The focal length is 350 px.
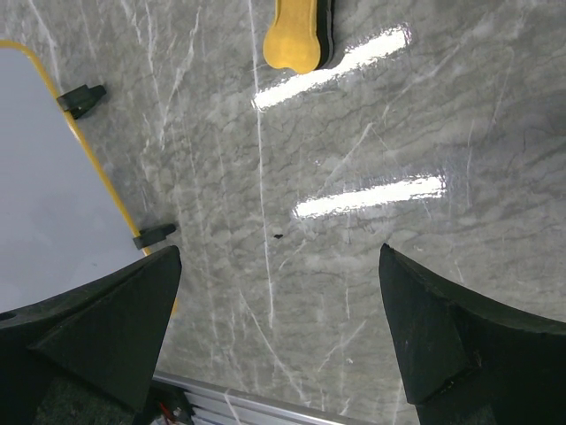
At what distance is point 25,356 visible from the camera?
0.210ft

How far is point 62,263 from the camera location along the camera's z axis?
0.335m

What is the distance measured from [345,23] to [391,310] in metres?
0.159

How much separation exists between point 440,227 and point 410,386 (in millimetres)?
129

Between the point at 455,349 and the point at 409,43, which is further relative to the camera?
the point at 409,43

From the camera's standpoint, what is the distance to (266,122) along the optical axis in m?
0.250

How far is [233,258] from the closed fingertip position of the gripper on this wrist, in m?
0.191

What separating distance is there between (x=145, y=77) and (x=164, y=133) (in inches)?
1.91

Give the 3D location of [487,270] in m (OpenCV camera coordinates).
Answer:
(0.120, 0.036, 0.210)

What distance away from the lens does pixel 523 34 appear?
0.158m

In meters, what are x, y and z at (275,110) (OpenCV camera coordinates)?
(-0.010, -0.070, 0.242)

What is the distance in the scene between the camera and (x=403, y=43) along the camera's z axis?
7.28 inches

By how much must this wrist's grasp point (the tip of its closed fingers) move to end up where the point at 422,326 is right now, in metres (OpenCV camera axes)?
(0.043, 0.014, -0.051)

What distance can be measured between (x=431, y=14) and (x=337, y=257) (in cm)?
16.7

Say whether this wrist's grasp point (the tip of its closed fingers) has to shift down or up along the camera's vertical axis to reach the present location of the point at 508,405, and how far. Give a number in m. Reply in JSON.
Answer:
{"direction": "down", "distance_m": 0.017}

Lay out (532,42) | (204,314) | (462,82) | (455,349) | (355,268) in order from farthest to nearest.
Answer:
(204,314)
(355,268)
(462,82)
(532,42)
(455,349)

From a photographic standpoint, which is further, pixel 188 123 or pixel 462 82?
pixel 188 123

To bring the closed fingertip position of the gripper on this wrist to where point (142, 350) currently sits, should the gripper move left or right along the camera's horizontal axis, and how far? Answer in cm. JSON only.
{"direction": "left", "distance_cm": 4.3}

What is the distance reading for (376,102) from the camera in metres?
0.205

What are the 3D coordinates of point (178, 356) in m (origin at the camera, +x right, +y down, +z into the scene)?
(-0.156, 0.203, 0.482)

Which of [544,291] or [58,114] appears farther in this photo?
[58,114]

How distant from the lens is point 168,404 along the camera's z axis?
0.534 m

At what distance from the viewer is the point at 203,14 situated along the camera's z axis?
241 millimetres

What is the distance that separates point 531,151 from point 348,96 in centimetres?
10.3

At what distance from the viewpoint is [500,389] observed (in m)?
0.063

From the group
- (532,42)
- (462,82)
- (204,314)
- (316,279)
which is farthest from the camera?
(204,314)

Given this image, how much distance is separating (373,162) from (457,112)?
0.183 ft
